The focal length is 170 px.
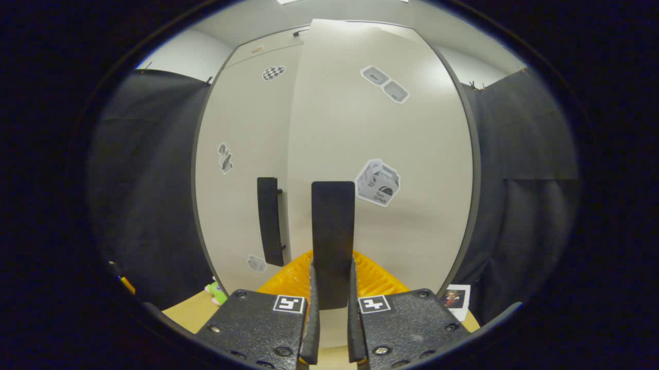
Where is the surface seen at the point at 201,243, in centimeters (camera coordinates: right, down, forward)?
(-30.1, 14.5, 27.9)

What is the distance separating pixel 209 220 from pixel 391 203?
327 millimetres

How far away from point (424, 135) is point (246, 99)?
29.2cm

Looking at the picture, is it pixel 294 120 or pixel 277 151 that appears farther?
pixel 277 151

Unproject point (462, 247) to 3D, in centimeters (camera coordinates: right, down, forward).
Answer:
(20.6, 10.5, 18.4)

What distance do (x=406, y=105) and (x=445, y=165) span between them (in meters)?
0.09

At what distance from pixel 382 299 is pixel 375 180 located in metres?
0.12

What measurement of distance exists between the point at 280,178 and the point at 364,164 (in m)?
0.13

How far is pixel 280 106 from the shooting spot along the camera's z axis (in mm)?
223

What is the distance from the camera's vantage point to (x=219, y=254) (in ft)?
0.90

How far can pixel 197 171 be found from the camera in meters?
0.25

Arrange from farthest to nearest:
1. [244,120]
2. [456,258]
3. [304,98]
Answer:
1. [244,120]
2. [456,258]
3. [304,98]

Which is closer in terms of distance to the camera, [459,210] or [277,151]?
[459,210]

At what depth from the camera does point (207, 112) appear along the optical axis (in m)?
0.24

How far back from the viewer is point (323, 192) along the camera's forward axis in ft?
0.37

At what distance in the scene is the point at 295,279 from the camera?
88 millimetres

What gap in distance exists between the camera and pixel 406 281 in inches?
7.21

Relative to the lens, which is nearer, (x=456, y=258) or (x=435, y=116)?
(x=435, y=116)

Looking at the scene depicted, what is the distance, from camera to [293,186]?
0.505ft

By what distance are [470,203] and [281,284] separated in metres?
0.24

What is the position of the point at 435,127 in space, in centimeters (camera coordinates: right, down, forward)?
(12.1, -8.1, 15.1)

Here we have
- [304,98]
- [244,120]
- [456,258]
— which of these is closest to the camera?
[304,98]

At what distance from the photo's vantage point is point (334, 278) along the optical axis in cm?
11.7
